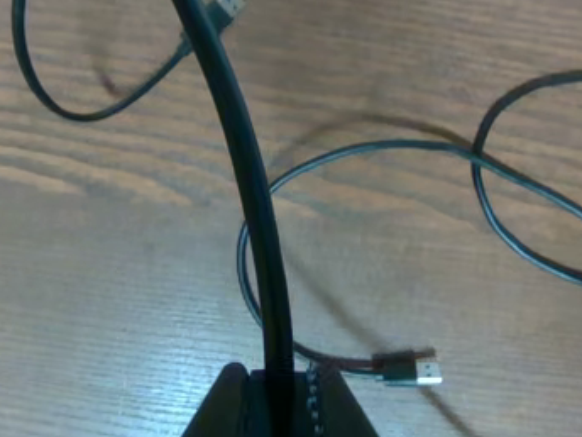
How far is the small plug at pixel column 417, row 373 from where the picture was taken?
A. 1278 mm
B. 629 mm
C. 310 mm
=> C.
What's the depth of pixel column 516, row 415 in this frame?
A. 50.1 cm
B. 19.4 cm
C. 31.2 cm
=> C.
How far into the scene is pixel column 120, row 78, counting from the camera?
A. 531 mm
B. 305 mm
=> B.
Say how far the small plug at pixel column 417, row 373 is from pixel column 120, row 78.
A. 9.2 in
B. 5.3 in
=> A.
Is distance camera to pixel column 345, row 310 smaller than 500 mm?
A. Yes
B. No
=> A.
